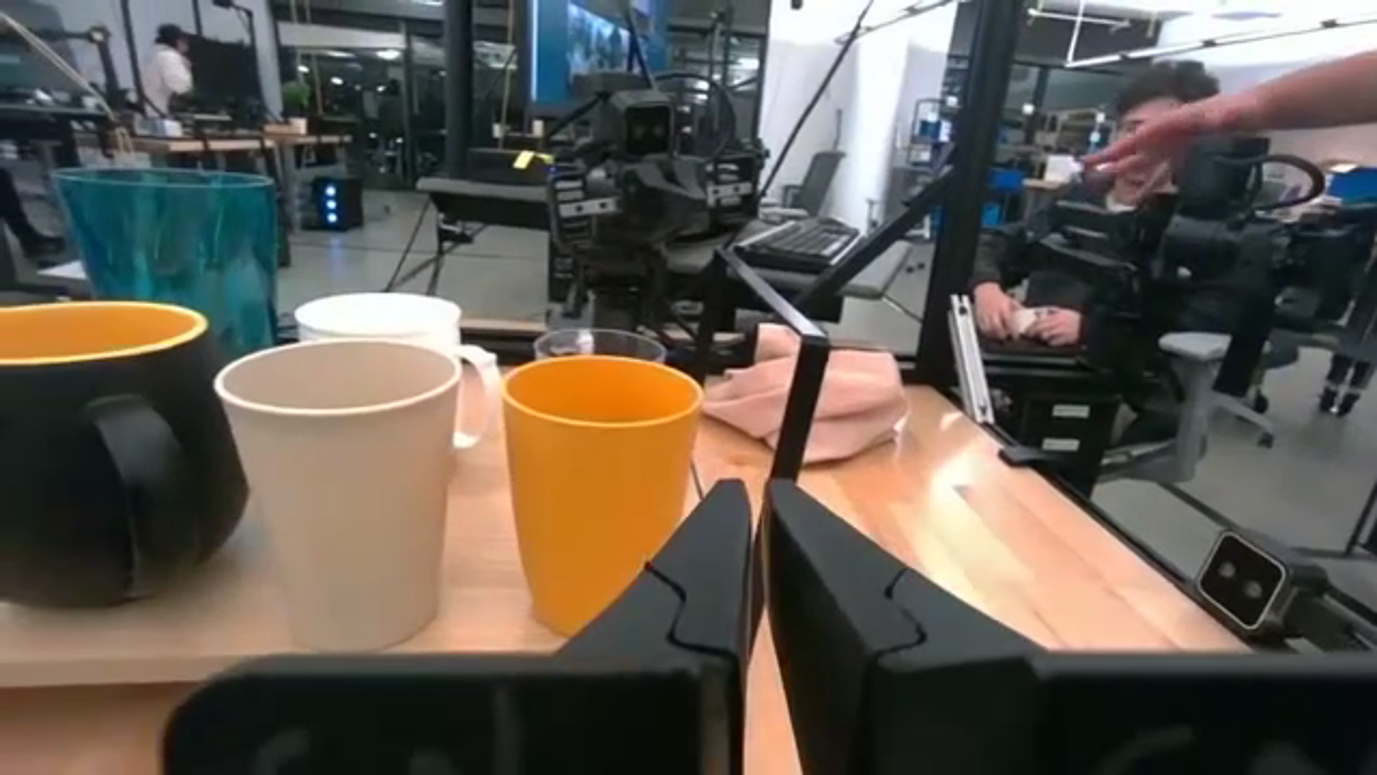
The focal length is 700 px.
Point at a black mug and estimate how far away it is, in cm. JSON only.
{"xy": [121, 474], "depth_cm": 23.5}
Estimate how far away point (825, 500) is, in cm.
50.8
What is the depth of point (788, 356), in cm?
59.2
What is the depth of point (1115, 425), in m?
0.837
